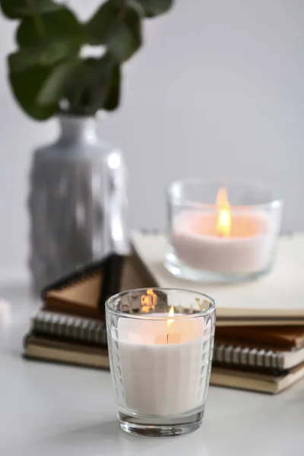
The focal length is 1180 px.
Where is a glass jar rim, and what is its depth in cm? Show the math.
Location: (223, 183)
Opposite edges: (166, 188), (282, 198)
Span in pixels = sqrt((282 - 166)^2 + (198 - 188)^2) = 116 px
Physical span: about 9.8 cm
Distance from the camera = focal length * physical span / span in pixels = 1180 * 9.8 / 116 = 99.7 cm
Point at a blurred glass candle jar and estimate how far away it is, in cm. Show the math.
Location: (221, 229)
Opposite edges: (169, 232), (279, 226)
Span in pixels = sqrt((279 - 169)^2 + (232 - 226)^2) = 110 px
Physical span: about 8.8 cm
Distance from the camera = focal length * physical span / span in pixels = 1180 * 8.8 / 110 = 94.4 cm
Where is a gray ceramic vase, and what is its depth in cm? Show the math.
Location: (74, 202)
Opposite edges: (36, 293), (90, 118)
Span in pixels = sqrt((90 - 36)^2 + (293 - 118)^2) = 183 px
Physical span: about 16.6 cm
Distance from the camera = focal length * physical span / span in pixels = 1180 * 16.6 / 183 = 107.0 cm
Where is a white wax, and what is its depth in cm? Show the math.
Location: (223, 248)
Opposite edges: (172, 239), (273, 245)
Span in pixels = sqrt((273 - 172)^2 + (245 - 239)^2) = 101 px
Physical span: about 8.1 cm
Distance from the camera = focal length * physical span / span in pixels = 1180 * 8.1 / 101 = 94.6 cm
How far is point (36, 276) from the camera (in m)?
1.089
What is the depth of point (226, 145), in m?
1.354
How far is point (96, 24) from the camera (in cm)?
104.6
